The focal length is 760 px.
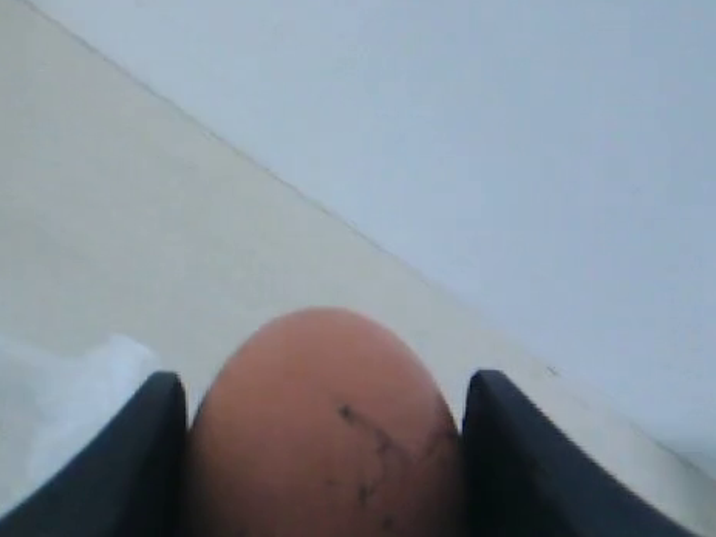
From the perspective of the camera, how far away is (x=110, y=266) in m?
0.41

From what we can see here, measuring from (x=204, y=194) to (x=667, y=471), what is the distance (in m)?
0.66

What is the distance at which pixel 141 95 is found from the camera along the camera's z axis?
49.3 cm

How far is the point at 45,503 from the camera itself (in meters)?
0.08

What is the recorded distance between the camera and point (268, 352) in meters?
0.11

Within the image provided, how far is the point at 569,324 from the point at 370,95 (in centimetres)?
33.5

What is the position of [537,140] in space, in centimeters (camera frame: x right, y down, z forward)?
(12.5, -9.0, 53.4)

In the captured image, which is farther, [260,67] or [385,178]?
[385,178]

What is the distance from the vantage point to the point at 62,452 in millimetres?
351

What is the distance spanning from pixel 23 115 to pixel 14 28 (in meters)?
0.06

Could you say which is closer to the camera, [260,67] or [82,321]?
[82,321]

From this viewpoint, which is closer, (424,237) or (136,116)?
(136,116)

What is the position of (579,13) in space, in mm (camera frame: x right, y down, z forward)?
(131, -151, 450)

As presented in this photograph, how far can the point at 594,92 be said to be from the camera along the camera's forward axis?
0.50 metres

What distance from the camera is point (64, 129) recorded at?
16.82 inches

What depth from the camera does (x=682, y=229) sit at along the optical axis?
61.0 cm

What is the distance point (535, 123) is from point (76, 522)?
48.4 cm

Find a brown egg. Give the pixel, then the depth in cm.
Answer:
(325, 480), 9.6 cm
